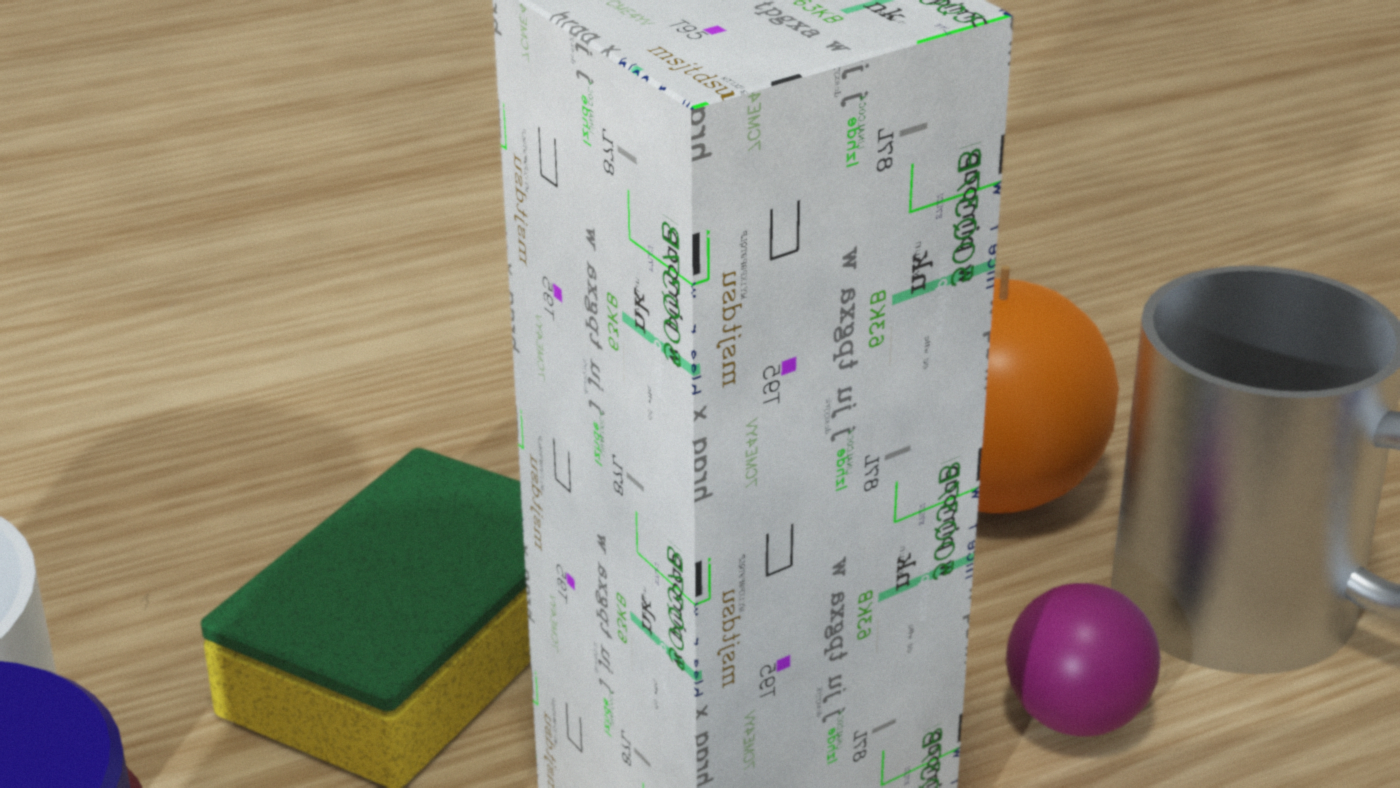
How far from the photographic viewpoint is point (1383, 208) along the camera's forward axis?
844 mm

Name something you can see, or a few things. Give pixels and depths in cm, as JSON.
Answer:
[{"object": "sponge", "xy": [381, 621], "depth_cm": 58.3}]

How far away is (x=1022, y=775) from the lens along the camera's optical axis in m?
0.580

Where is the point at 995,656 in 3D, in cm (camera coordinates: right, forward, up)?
(8.1, 62.1, -7.2)

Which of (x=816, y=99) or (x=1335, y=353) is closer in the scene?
(x=816, y=99)

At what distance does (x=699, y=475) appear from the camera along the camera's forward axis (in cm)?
44.4

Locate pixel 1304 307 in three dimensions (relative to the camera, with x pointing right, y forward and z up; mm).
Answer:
(167, 623, 24)

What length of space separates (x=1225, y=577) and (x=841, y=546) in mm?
164

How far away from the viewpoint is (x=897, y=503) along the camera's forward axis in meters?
0.482

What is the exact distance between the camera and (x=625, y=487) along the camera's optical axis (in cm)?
47.1

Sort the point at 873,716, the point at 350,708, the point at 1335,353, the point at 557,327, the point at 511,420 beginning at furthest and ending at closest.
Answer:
the point at 511,420
the point at 1335,353
the point at 350,708
the point at 873,716
the point at 557,327

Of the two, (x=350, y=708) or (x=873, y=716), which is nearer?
(x=873, y=716)

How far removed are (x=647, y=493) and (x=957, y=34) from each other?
0.112 meters

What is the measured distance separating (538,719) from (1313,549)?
0.685 ft

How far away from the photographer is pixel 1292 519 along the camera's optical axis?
586 mm

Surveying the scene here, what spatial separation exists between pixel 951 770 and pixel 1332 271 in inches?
13.42

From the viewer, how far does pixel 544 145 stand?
1.490 feet

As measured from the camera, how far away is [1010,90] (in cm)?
93.6
